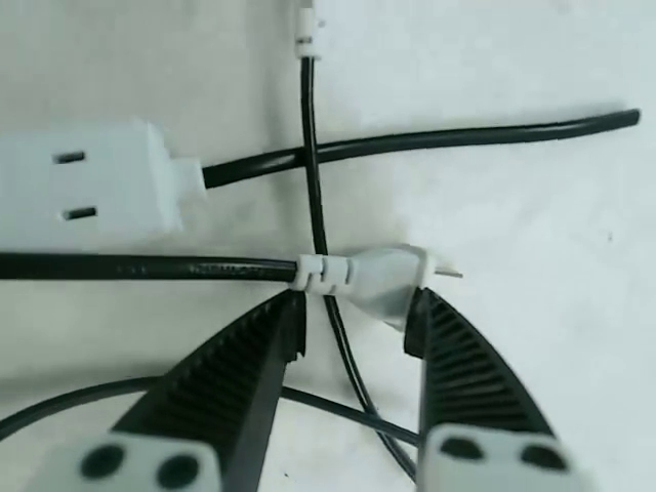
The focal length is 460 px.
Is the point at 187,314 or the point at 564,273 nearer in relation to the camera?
the point at 187,314

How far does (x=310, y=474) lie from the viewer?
0.471 feet

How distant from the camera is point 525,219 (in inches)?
5.72

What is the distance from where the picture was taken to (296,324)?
129mm

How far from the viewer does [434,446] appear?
7.6 cm

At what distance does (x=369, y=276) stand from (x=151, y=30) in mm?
86

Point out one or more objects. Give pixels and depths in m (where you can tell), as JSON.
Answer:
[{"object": "white two-prong plug", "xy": [374, 278], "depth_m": 0.131}, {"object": "white outlet socket", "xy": [93, 185]}]

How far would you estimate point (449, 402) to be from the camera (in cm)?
8.9

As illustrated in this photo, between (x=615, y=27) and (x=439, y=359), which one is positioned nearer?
(x=439, y=359)

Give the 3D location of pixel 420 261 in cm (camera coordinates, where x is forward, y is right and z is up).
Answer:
(13.4, 2.4, -0.5)

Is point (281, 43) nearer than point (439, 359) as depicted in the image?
No

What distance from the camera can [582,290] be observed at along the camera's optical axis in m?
0.152

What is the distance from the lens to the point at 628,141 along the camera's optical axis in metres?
0.149

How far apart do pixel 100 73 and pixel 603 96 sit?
0.145 m

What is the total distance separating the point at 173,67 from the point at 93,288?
0.062 metres

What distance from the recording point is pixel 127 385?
126 mm

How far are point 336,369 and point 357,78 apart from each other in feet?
0.279

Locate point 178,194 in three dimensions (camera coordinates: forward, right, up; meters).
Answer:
(0.122, -0.042, 0.014)
